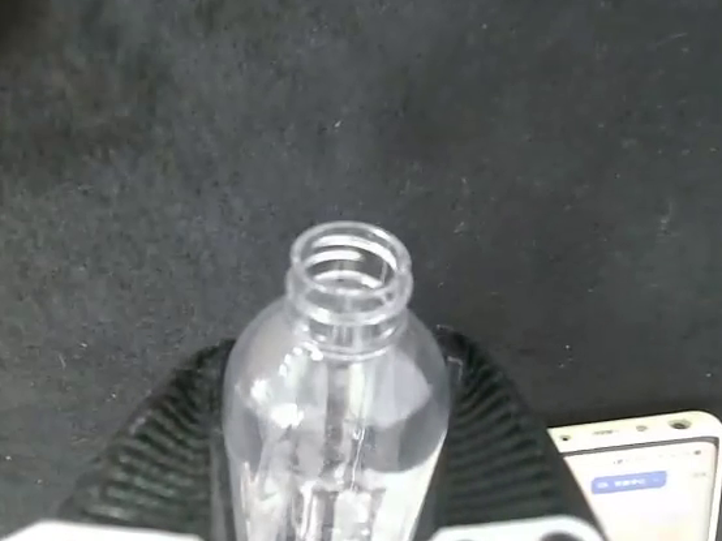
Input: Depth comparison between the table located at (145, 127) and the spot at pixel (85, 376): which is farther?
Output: The spot at pixel (85, 376)
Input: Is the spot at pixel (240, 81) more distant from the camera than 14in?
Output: No
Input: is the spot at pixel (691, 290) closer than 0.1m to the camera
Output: No
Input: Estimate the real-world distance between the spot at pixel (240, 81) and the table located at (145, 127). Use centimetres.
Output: 2.9cm
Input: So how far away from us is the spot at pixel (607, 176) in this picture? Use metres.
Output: 0.164m
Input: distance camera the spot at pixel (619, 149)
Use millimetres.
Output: 160mm
